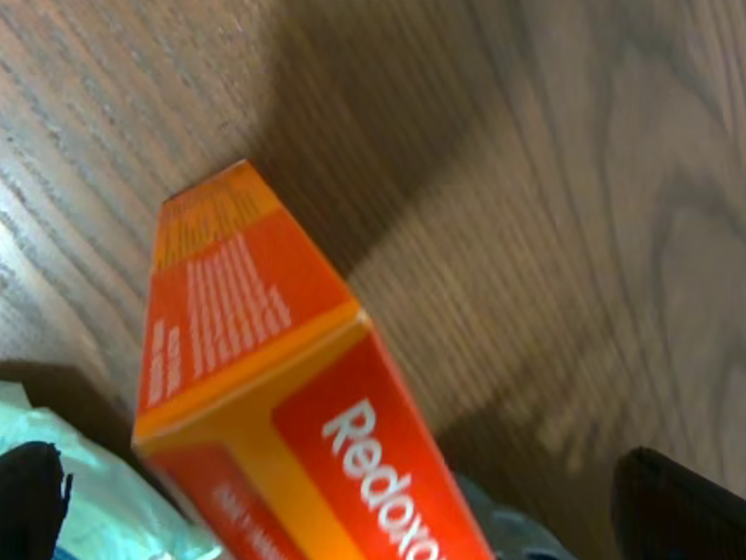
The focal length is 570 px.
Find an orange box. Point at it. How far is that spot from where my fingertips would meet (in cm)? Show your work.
Where the fingertips would meet: pixel (331, 477), depth: about 9.5 cm
Orange box: pixel (284, 438), depth: about 8.1 cm
Forward = object depth - fingertip depth = 8.1 - 9.5 = -1.4 cm
Right of the fingertips: about -0.6 cm
Down from the fingertips: about -1.1 cm
Total distance = sqrt(forward^2 + right^2 + down^2) = sqrt((-1.4)^2 + (-0.6)^2 + (-1.1)^2) = 1.9 cm
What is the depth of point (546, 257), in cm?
26.2
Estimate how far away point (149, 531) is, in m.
0.221
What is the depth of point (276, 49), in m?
0.201
